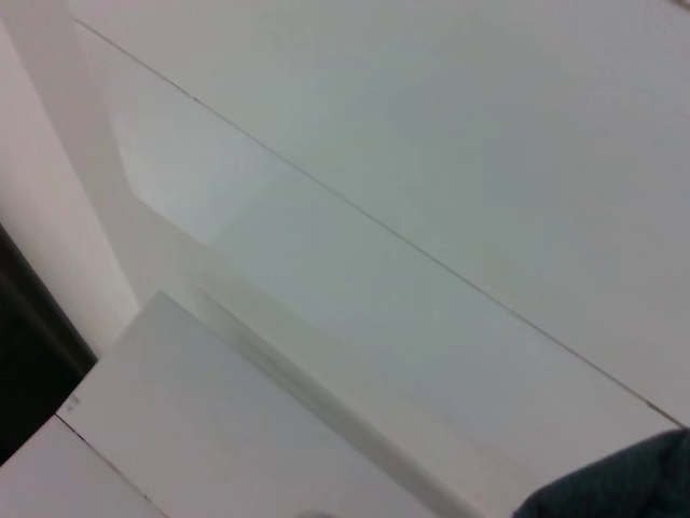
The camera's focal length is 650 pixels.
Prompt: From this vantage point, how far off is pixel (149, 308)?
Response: 1.47 metres

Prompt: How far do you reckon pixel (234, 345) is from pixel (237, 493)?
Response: 0.31 metres

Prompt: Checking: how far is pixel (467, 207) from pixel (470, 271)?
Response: 0.09 metres

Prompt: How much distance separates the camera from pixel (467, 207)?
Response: 0.61 metres

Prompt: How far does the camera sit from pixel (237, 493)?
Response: 1.37 metres

